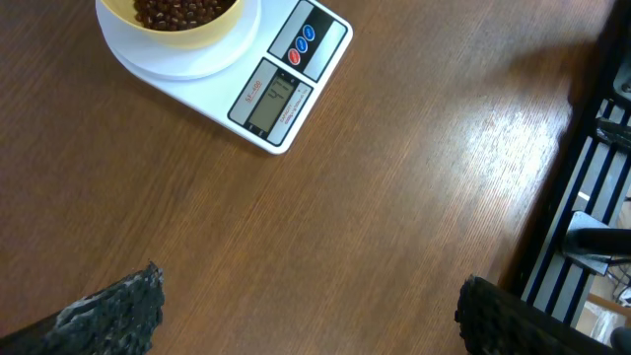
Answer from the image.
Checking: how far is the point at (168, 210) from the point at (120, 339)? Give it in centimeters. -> Best guess: 23.5 centimeters.
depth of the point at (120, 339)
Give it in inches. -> Roughly 3.1 inches from the viewpoint.
